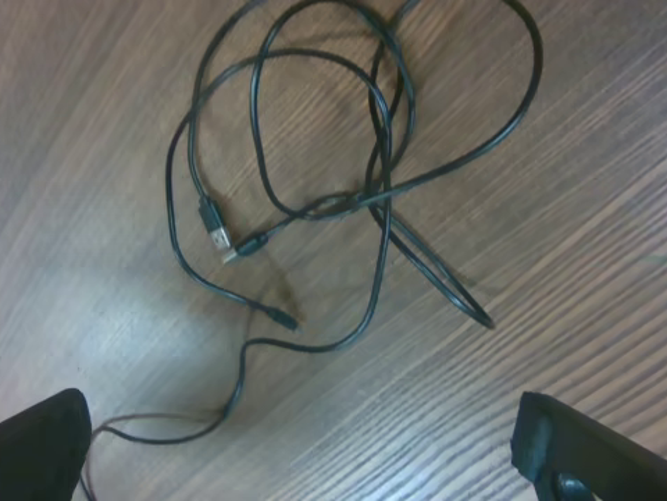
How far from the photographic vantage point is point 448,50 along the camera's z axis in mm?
231

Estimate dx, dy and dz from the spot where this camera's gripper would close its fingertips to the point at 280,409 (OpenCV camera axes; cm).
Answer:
(-3.1, 7.3, 20.8)

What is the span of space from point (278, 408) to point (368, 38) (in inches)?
9.22

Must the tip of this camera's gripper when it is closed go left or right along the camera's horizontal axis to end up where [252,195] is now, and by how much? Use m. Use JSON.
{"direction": "left", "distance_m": 0.044}

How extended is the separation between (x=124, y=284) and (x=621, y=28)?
32.2 centimetres

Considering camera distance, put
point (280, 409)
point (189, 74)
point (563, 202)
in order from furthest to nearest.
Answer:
1. point (280, 409)
2. point (189, 74)
3. point (563, 202)

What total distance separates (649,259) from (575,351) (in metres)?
0.060

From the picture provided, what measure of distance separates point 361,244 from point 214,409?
16.2 cm

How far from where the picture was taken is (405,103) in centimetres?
24.1

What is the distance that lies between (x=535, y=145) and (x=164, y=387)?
286 millimetres

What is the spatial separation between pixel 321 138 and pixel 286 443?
20.4 cm

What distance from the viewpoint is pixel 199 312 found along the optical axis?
0.300 metres

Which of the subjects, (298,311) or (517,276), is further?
(298,311)

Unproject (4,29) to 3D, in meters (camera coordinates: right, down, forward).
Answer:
(-0.219, -0.147, 0.285)

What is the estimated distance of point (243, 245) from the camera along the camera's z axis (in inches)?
10.62

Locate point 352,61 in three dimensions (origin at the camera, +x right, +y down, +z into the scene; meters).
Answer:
(0.010, -0.101, 0.242)

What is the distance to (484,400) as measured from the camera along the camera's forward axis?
268 mm

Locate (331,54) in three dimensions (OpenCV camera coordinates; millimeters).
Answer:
(-1, -105, 242)

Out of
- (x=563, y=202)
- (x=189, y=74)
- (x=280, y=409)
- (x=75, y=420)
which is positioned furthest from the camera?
(x=280, y=409)

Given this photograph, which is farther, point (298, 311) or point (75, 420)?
point (298, 311)

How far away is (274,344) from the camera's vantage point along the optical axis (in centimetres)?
29.0

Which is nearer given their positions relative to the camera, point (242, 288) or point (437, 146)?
point (437, 146)

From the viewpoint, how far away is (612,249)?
23.5 cm

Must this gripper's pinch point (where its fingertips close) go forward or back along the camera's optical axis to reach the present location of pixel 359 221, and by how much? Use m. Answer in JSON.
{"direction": "forward", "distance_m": 0.167}

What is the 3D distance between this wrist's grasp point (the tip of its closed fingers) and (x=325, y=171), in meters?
0.182

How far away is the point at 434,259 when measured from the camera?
25.6cm

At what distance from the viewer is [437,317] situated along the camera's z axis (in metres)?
0.264
